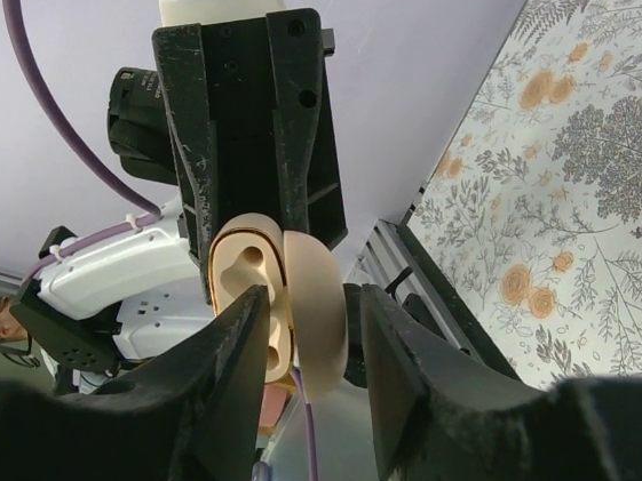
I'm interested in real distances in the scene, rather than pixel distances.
straight-line distance point (347, 281) to point (185, 114): 667 mm
line length point (417, 123) to point (80, 312): 532 mm
nearer of point (185, 114) and point (417, 123): point (185, 114)
point-to-point distance point (402, 16)–point (193, 131): 573 mm
